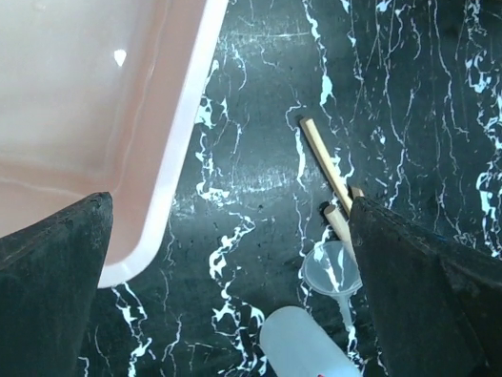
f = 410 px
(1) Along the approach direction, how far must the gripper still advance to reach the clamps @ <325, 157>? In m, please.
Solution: 0.165 metres
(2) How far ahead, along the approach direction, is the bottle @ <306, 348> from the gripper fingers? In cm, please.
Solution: 1.4 centimetres
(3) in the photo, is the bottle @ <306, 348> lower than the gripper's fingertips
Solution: Yes
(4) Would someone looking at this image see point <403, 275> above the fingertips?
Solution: No
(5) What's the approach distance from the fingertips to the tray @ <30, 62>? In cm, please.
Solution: 17.0 centimetres
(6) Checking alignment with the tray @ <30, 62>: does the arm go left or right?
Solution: Left
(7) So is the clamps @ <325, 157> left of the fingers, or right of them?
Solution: Right
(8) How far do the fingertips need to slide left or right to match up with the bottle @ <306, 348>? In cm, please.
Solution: Right 6.4 centimetres
